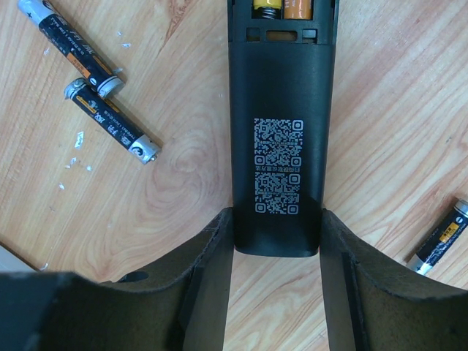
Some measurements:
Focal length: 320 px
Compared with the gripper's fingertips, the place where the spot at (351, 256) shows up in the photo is lower.
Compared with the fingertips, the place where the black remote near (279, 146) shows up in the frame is higher.
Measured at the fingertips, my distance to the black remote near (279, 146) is 1.5 inches.
